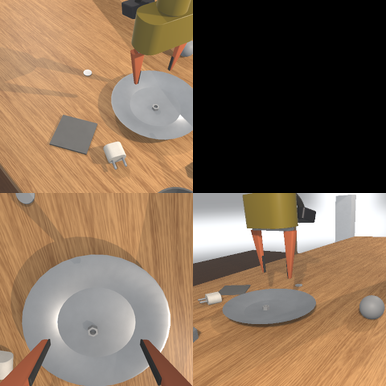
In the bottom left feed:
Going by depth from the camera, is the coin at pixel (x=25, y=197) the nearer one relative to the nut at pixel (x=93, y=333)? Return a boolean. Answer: true
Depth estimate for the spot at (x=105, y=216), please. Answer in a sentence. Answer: I'd say 5.9 in.
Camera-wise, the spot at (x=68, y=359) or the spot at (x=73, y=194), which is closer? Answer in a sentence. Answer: The spot at (x=73, y=194) is closest.
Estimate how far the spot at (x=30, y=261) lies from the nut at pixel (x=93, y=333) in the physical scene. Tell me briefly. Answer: About 4.8 in apart.
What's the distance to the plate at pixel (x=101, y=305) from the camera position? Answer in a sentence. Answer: The depth is 6.9 in.
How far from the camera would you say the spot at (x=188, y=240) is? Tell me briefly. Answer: Maybe 6.3 in.
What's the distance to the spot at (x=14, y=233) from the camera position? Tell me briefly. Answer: Somewhere near 6.1 in.
